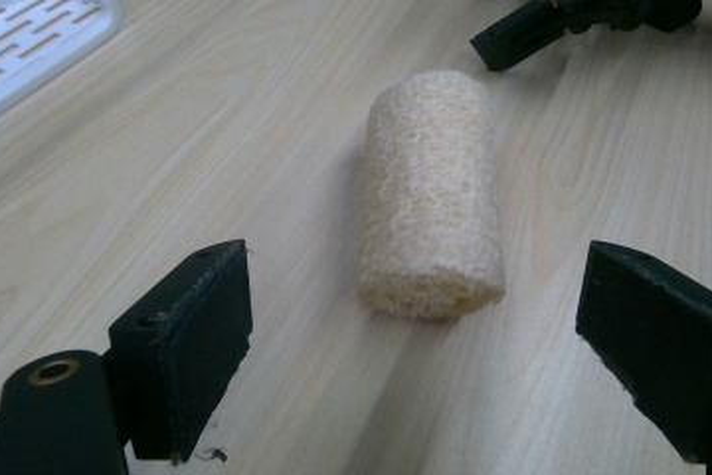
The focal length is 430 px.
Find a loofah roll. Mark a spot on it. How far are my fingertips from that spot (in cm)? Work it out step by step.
Where the fingertips would meet: at (414, 266), depth ≈ 11.4 cm
Loofah roll: at (432, 194), depth ≈ 12.8 cm
Ahead = object depth - fingertip depth = 12.8 - 11.4 = 1.4 cm
Right of the fingertips ≈ 0.6 cm
Down from the fingertips ≈ -2.0 cm
Distance = √(ahead² + right² + down²) = √(1.4² + 0.6² + (-2.0)²) = 2.5 cm
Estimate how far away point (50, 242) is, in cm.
15.9
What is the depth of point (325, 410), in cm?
14.0
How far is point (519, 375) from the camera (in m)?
0.15
